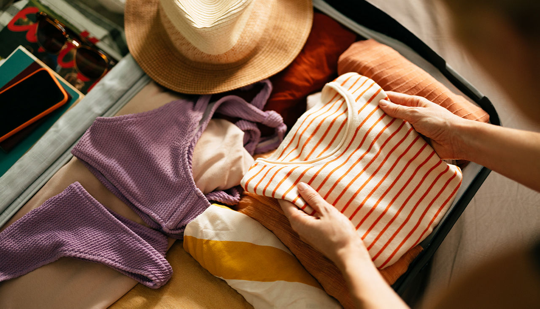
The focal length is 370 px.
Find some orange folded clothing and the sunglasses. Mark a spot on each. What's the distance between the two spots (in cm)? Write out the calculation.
Orange folded clothing: pixel (403, 77), depth ≈ 53.9 cm
Sunglasses: pixel (81, 44), depth ≈ 60.6 cm
Offset across the image ≈ 50.9 cm
Depth offset = 60.6 - 53.9 = 6.7 cm
Total distance = √(offset across the image² + depth offset²) = √(50.9² + 6.7²) = 51.3 cm
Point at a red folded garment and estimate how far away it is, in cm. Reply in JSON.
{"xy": [309, 68], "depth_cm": 60.7}
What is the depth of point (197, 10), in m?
0.526
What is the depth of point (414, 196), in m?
0.455
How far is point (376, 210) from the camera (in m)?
0.442
